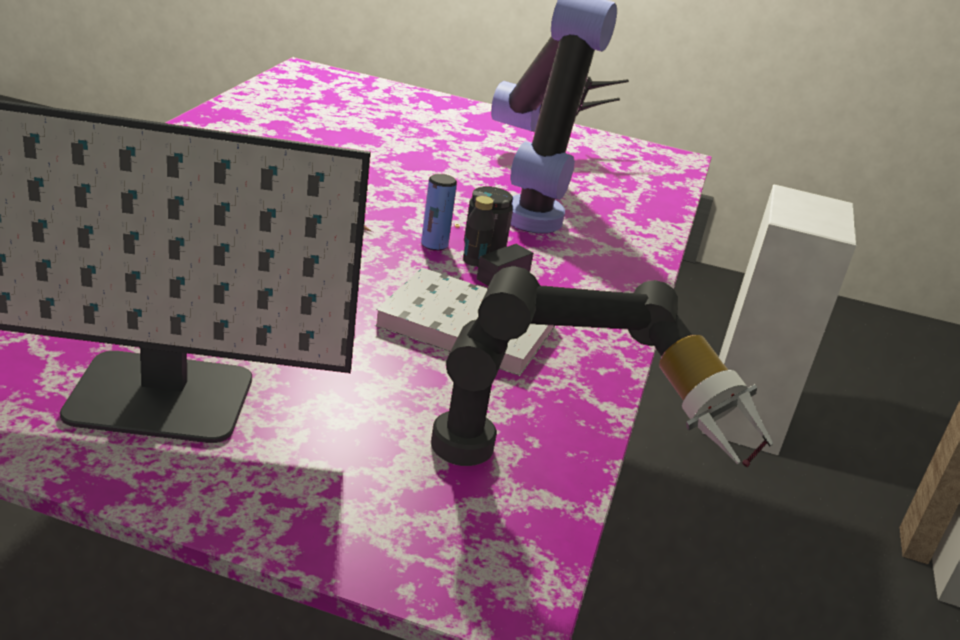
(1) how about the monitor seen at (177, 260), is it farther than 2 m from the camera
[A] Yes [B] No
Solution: [B]
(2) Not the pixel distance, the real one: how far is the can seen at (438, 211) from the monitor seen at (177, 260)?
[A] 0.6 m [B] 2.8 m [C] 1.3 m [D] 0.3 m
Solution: [A]
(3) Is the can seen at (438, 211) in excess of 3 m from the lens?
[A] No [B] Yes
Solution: [A]
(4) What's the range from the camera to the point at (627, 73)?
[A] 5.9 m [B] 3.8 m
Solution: [B]
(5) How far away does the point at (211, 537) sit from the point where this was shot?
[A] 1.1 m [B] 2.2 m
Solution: [A]
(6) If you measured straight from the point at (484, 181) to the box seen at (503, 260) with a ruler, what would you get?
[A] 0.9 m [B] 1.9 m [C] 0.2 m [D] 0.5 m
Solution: [D]
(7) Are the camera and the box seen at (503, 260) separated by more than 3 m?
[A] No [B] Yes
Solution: [A]
